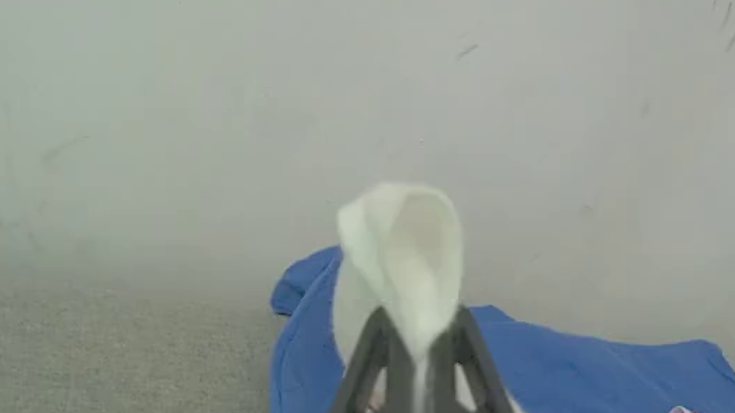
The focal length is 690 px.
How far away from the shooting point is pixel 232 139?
43.0 centimetres

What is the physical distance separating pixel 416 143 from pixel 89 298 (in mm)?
226

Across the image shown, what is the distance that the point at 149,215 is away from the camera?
1.477ft

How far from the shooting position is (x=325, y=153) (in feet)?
1.474

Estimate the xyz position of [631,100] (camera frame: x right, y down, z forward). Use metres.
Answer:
(0.183, -0.073, 0.470)

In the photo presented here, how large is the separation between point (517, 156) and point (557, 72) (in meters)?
0.067

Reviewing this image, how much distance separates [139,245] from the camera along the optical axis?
0.462 m

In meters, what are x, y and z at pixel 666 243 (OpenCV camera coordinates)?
(0.255, 0.033, 0.572)

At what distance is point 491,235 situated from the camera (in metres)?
0.522

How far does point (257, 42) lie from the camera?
0.396 metres

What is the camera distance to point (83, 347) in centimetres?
27.9

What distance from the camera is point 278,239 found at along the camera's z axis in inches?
19.05

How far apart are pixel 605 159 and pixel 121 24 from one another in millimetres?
329

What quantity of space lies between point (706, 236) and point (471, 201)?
0.236 metres

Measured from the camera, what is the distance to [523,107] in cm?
45.7

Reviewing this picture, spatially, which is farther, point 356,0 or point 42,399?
point 356,0

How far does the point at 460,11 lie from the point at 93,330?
25.9cm

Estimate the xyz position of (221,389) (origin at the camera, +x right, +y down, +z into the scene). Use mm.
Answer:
(-58, 74, 283)

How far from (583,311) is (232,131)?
13.90 inches

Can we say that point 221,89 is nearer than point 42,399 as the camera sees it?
No
